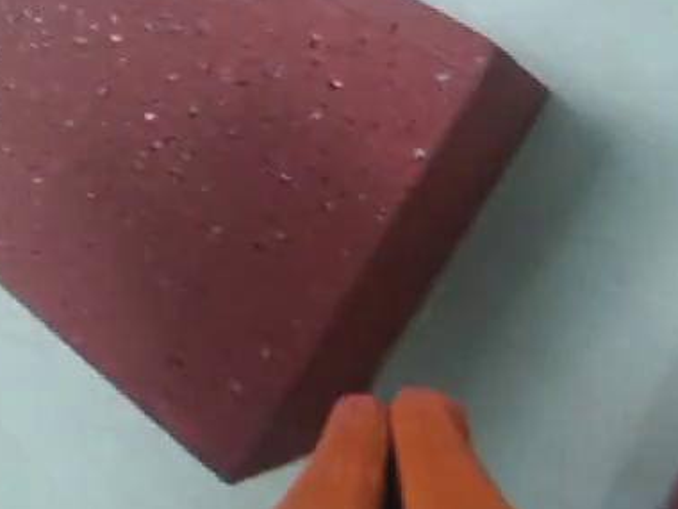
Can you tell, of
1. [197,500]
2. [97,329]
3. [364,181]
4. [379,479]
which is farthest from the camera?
[197,500]

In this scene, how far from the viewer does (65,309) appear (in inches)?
8.24

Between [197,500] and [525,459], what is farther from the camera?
[197,500]

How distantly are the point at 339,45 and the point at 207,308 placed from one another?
0.06 metres

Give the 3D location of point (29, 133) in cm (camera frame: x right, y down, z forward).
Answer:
(-7.5, -3.0, 21.9)

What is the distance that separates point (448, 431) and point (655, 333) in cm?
12.2

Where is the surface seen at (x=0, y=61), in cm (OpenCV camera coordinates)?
(-8.4, -4.8, 22.4)

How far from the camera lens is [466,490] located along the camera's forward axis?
9.0 centimetres

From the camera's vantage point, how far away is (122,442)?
270mm

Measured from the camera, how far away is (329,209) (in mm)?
183

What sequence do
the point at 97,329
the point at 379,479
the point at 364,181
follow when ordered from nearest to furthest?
the point at 379,479 < the point at 364,181 < the point at 97,329

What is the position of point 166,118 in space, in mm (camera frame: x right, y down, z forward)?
(-39, -31, 201)

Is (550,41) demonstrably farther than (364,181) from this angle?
Yes

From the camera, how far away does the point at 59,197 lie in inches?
8.40

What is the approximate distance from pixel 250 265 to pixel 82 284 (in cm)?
4.5

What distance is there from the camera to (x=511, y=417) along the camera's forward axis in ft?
0.73

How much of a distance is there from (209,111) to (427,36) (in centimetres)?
5.2

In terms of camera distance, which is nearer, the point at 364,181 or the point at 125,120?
the point at 364,181

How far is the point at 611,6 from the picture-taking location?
0.699 ft

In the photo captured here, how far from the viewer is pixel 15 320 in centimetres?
29.1

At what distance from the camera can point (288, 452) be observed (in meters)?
0.20

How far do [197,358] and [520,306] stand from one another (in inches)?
3.23

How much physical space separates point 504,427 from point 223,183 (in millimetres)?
94
